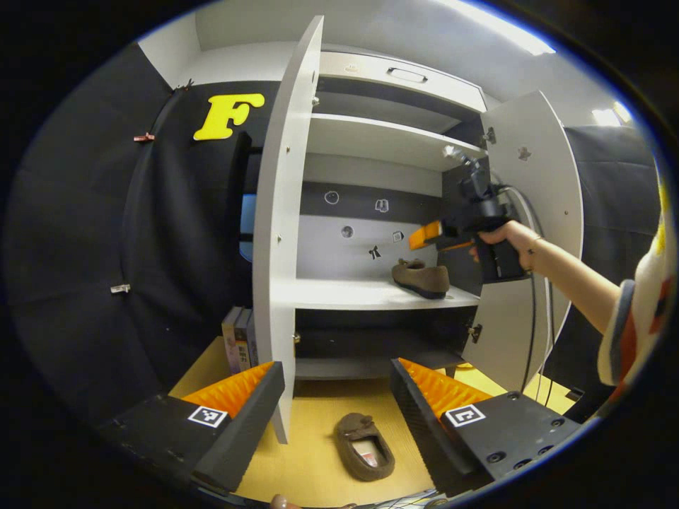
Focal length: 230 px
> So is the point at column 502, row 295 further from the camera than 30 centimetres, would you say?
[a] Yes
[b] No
a
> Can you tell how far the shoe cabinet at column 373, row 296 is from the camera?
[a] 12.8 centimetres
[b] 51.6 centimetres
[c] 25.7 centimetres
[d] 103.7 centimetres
b
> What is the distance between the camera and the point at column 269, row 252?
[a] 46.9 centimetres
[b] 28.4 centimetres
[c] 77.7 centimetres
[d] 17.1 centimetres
d
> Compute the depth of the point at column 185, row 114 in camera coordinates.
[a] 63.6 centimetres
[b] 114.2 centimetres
a
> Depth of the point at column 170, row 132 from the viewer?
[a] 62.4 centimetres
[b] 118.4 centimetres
a
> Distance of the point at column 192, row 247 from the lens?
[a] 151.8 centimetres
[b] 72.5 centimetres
b
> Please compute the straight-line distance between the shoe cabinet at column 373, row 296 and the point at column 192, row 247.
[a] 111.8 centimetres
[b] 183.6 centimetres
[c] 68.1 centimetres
c
